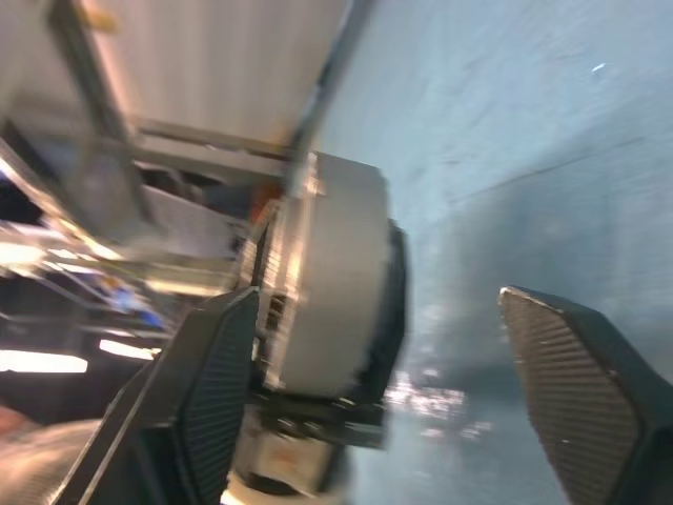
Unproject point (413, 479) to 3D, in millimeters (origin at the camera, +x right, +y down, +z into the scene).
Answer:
(48, 131, 242)

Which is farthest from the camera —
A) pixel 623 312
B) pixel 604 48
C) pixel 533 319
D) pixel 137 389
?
pixel 604 48

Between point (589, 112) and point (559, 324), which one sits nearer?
point (559, 324)

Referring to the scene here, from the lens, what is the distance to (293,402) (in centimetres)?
11.9

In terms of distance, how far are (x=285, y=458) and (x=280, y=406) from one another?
24 millimetres

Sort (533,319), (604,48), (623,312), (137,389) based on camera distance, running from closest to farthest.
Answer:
(137,389), (533,319), (623,312), (604,48)

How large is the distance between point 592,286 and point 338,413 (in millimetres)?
97

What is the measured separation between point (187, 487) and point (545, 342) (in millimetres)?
71

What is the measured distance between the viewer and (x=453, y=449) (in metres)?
0.208

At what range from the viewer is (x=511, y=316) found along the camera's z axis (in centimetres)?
9.8

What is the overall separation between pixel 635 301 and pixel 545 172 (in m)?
0.067

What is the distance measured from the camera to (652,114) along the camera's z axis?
0.426 feet

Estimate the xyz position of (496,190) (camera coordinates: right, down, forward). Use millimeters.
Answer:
(82, -32, 205)

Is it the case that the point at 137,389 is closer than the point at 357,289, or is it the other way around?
the point at 137,389

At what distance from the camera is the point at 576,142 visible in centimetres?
15.8

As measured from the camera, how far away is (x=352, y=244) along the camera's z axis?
4.05 inches

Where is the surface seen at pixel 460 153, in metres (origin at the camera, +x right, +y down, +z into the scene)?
(0.077, -0.061, 0.247)

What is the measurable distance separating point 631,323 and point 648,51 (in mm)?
89

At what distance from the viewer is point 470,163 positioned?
9.21 inches

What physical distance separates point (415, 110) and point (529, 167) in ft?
0.527

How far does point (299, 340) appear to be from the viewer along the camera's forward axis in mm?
103

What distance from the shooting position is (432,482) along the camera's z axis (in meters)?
0.222

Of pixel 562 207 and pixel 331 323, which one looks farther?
pixel 562 207
